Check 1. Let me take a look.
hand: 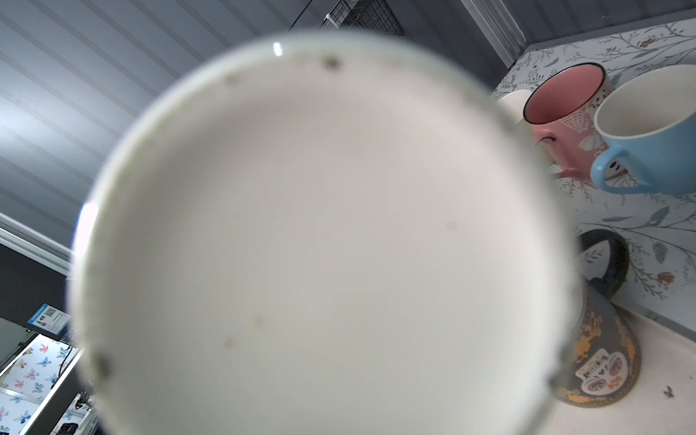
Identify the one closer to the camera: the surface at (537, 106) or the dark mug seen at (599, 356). dark mug seen at (599, 356)
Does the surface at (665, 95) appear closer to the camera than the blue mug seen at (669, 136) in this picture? No
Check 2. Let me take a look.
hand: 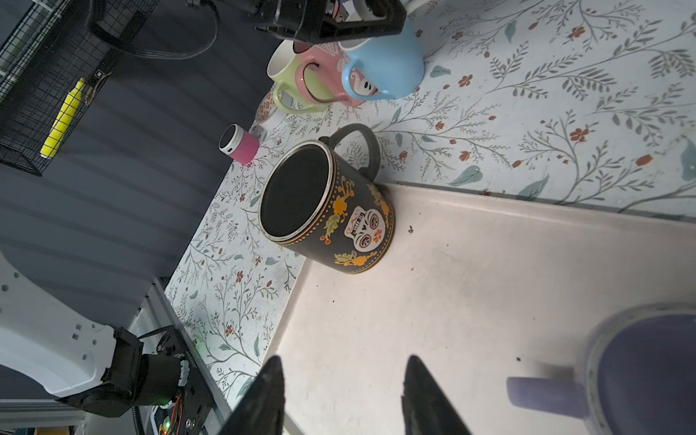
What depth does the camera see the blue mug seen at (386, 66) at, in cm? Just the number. 35.5
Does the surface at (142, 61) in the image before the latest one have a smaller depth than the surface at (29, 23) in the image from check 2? No
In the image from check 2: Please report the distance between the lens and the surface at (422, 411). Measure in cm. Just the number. 7.6
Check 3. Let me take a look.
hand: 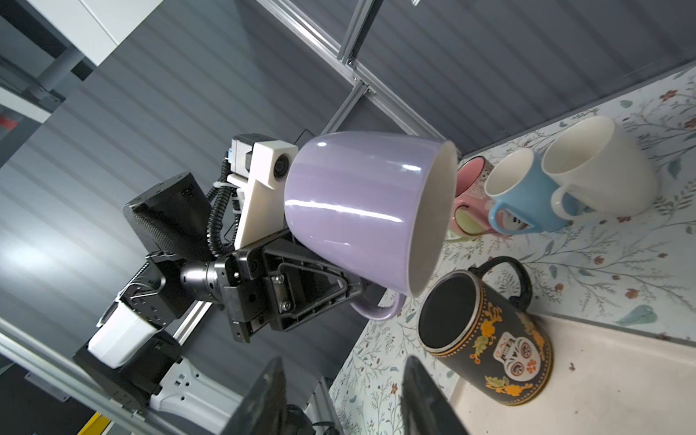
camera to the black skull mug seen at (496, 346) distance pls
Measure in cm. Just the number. 31.7
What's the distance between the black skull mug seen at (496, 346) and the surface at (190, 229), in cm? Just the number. 32.2
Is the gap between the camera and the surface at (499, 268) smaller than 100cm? Yes
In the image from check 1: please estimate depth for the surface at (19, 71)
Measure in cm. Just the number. 53.2
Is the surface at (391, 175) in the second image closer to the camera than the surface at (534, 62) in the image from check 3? Yes
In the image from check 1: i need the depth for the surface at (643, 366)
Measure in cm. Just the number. 27.0
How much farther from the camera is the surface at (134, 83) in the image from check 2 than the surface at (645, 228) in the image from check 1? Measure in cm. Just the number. 26.2
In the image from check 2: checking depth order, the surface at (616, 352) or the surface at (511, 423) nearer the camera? surface at (616, 352)
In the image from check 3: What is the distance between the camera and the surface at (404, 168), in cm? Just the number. 14.6
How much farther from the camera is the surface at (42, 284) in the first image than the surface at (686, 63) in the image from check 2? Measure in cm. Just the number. 47.7
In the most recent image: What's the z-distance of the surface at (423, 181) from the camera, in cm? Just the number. 14.0
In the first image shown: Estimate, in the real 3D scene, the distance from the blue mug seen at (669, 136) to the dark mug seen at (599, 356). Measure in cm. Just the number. 19.0
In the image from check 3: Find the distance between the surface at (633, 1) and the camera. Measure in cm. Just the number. 41.3
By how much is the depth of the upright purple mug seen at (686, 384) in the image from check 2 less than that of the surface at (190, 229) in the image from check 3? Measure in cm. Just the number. 14.4
